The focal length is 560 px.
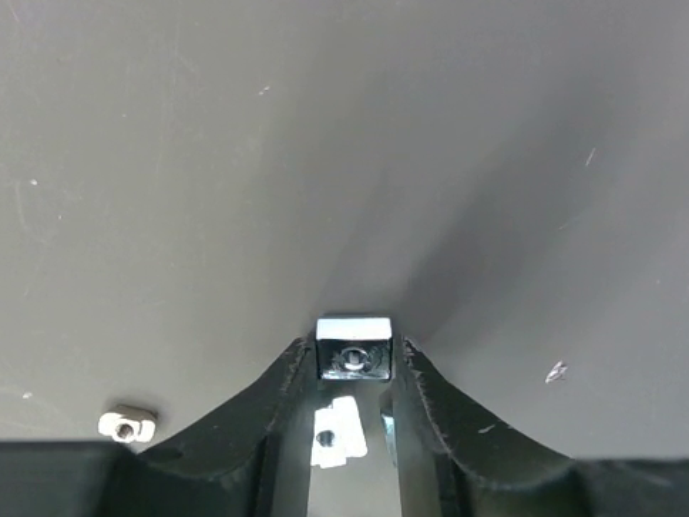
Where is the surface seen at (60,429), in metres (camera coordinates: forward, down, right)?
(0.159, 0.050, -0.083)

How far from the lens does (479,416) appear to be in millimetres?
89

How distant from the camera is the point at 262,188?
0.449 ft

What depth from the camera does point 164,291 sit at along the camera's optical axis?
14.5cm

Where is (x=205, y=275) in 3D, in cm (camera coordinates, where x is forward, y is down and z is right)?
(14.4, 0.4, -3.6)

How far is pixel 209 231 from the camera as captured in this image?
14.0 cm

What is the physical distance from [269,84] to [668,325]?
12.0 cm

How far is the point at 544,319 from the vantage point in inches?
5.76

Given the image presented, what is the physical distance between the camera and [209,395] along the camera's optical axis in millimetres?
155

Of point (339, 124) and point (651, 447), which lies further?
point (651, 447)

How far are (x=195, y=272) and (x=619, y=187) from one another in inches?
4.25

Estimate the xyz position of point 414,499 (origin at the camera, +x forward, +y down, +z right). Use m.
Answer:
(0.087, 0.038, 0.011)

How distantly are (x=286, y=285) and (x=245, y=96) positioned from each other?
4.7 cm

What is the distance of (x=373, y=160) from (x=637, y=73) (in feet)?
0.207

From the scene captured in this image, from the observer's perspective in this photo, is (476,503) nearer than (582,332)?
Yes

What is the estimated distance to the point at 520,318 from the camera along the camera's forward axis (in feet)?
0.480

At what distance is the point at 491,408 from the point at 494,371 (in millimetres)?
12

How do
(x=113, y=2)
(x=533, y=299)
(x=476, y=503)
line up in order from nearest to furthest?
(x=476, y=503), (x=113, y=2), (x=533, y=299)

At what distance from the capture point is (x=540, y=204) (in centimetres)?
13.7

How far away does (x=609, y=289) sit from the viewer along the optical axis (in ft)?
0.471

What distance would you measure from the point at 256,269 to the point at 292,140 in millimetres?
34

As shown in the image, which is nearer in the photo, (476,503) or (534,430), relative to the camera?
(476,503)

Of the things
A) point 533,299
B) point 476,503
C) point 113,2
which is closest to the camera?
point 476,503
